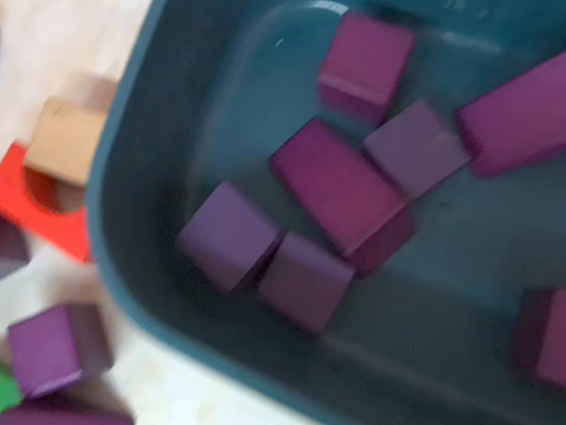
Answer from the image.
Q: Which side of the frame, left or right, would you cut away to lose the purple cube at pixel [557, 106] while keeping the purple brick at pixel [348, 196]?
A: right
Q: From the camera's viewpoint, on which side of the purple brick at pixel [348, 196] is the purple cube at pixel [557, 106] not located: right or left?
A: left
